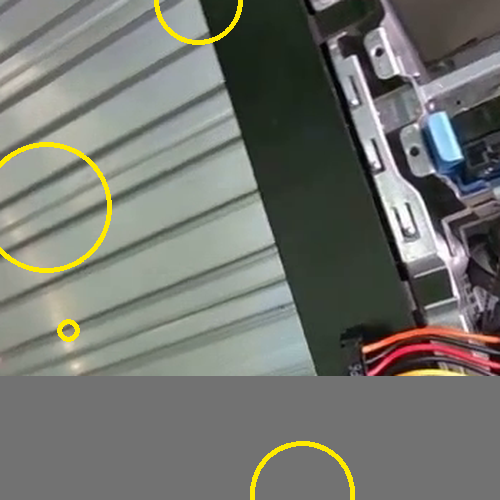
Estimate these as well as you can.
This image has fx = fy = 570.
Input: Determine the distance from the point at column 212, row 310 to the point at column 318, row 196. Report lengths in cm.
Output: 22.2 centimeters
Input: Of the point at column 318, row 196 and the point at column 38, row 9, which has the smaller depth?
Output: the point at column 318, row 196
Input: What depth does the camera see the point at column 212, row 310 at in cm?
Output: 38.1 centimeters
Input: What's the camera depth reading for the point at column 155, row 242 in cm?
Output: 40.9 centimeters
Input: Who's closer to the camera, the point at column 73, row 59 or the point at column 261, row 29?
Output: the point at column 261, row 29
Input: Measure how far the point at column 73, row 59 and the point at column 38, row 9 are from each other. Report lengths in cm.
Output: 5.6 centimeters
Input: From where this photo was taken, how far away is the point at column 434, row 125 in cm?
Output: 17.4 centimeters
